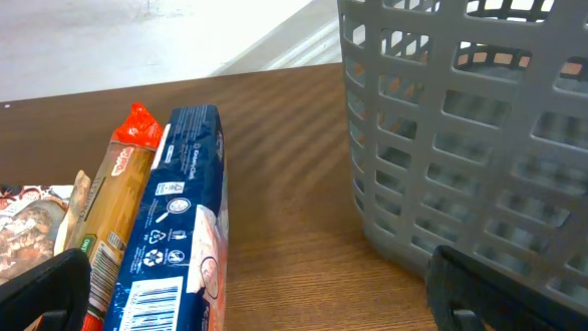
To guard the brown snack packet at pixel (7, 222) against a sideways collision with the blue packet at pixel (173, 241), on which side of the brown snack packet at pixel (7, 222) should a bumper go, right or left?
right
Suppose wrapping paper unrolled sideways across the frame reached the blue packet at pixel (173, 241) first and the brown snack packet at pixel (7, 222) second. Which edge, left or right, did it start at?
right
